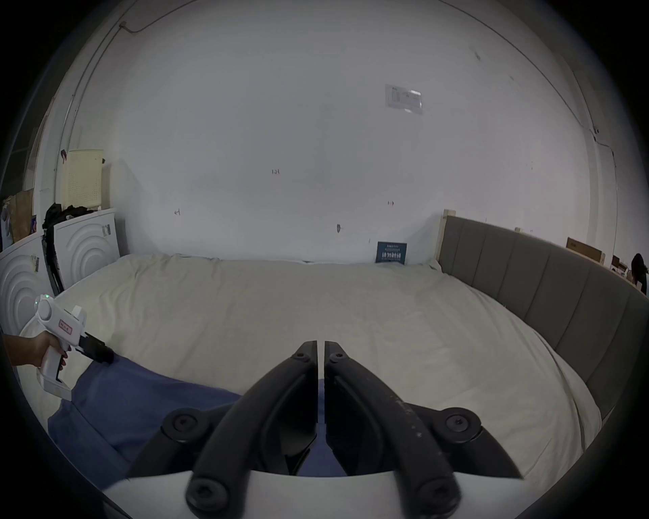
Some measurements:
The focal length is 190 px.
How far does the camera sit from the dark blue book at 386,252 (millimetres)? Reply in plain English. Estimated at 1036 mm.
